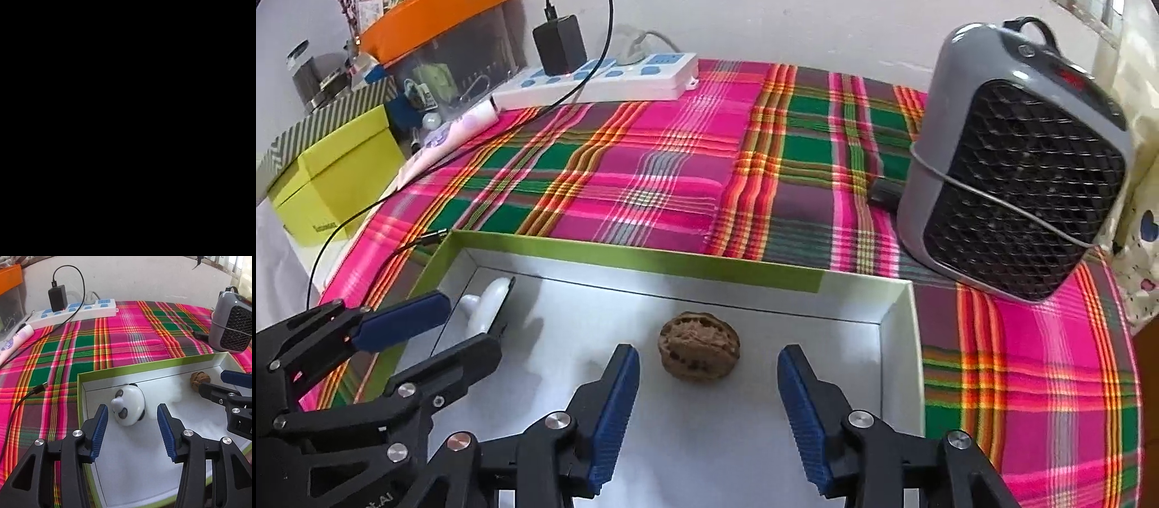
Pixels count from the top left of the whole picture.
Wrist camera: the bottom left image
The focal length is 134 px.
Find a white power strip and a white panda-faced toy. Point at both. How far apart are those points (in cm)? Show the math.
White power strip: pixel (72, 310), depth ≈ 28.2 cm
White panda-faced toy: pixel (129, 407), depth ≈ 13.3 cm
Difference across the image ≈ 24.0 cm
Depth difference = 28.2 − 13.3 = 14.9 cm
Total distance = √(difference across the image² + depth difference²) = √(24.0² + 14.9²) = 28.2 cm
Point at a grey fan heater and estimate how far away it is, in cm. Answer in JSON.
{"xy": [233, 322], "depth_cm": 18.6}
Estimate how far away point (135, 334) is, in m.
0.260
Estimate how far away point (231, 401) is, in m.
0.095
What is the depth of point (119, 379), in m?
0.169
